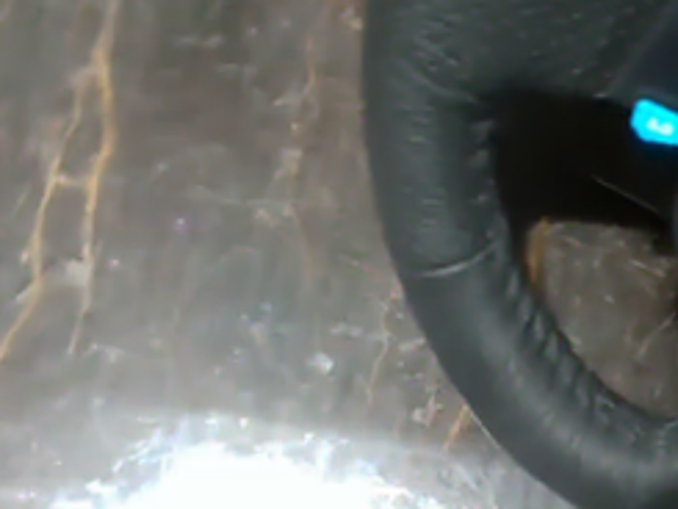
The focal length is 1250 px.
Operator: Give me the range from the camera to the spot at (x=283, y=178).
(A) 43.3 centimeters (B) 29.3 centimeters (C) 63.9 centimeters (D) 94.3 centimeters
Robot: A
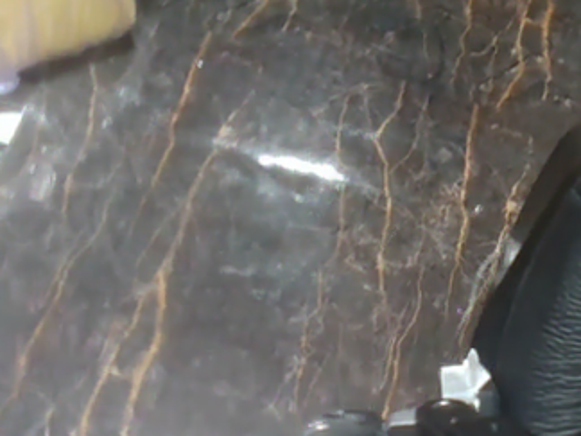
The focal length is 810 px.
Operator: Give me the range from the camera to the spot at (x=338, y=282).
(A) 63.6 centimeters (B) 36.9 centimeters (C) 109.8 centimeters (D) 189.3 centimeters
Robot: B
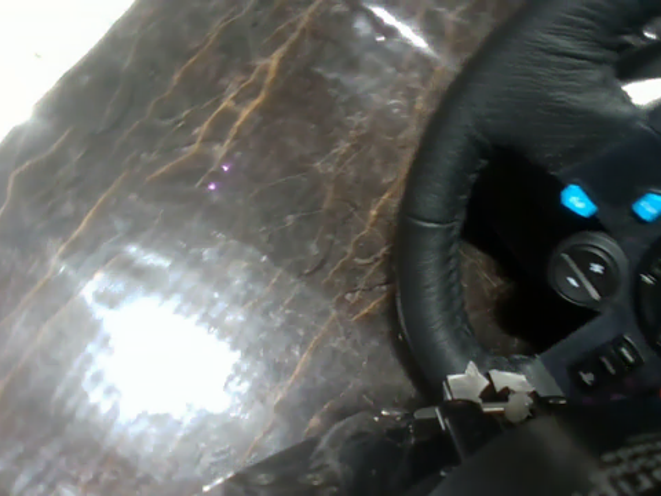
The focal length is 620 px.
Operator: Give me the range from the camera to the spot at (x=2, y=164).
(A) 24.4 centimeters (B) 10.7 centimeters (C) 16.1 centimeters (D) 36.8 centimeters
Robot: D
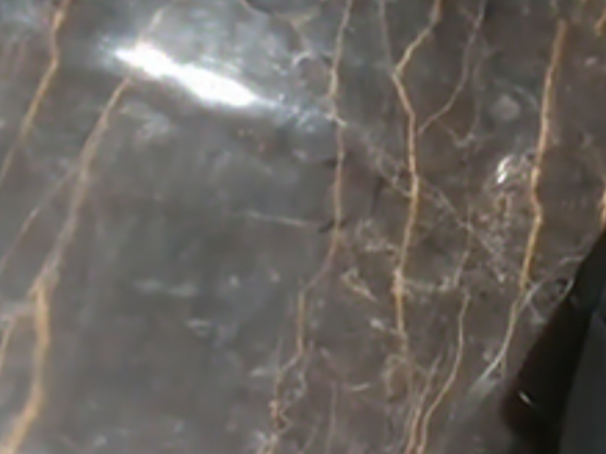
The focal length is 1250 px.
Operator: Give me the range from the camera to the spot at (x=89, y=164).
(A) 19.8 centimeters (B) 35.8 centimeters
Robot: B
